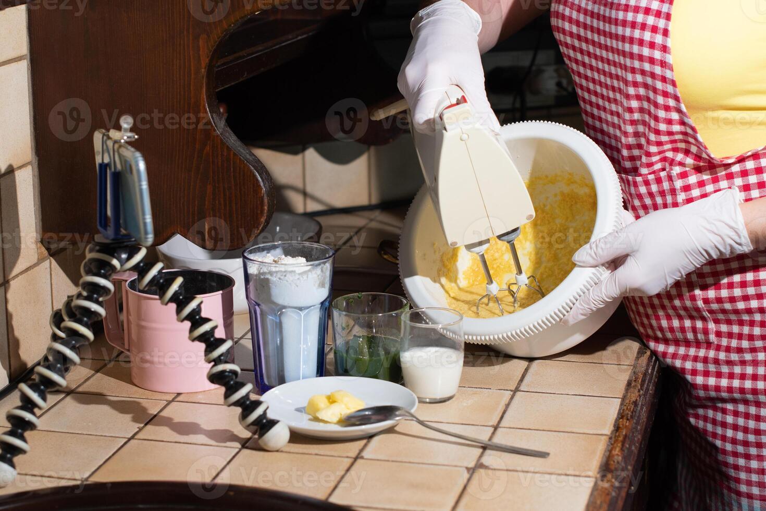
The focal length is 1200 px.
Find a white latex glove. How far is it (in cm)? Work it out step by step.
Location: (661, 251)
Edges: (561, 321), (741, 212)
Span in pixels = sqrt((741 - 561)^2 + (321 - 212)^2) = 210 px
Actual span ≈ 21.6 cm
Distance from the camera = focal length * actual span / span in pixels = 1200 * 21.6 / 210 = 123.4 cm
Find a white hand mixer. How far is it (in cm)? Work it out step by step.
Location: (473, 186)
Edges: (438, 104), (518, 301)
Span in pixels = sqrt((518 - 438)^2 + (301 - 104)^2) = 213 px
Actual span ≈ 20.8 cm
Distance from the camera = focal length * actual span / span in pixels = 1200 * 20.8 / 213 = 117.2 cm
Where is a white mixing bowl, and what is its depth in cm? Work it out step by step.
Location: (560, 300)
Edges: (466, 339), (585, 137)
Span in pixels = sqrt((585 - 466)^2 + (339 - 137)^2) = 234 px
Actual span ≈ 25.5 cm
Distance from the camera = focal length * actual span / span in pixels = 1200 * 25.5 / 234 = 130.8 cm
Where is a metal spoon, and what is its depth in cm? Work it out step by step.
Location: (407, 414)
Edges: (348, 414), (548, 454)
Span in pixels = sqrt((548 - 348)^2 + (454 - 414)^2) = 204 px
Actual span ≈ 19.1 cm
Distance from the camera = focal length * actual span / span in pixels = 1200 * 19.1 / 204 = 112.4 cm
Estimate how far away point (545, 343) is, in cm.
129.9
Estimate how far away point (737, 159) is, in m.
1.256
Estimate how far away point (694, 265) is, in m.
1.253
